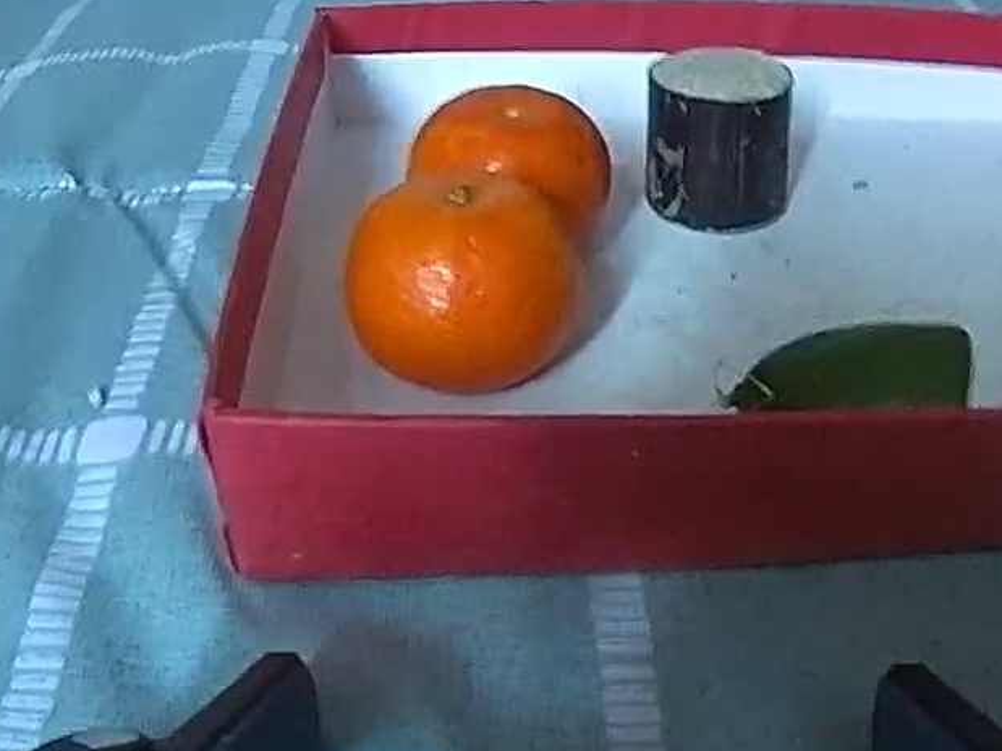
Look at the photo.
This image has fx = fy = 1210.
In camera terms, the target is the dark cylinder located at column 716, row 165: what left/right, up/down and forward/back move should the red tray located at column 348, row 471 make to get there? Right by 6.2 cm, up by 6.3 cm and forward by 9.7 cm.
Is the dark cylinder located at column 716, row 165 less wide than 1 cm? No.
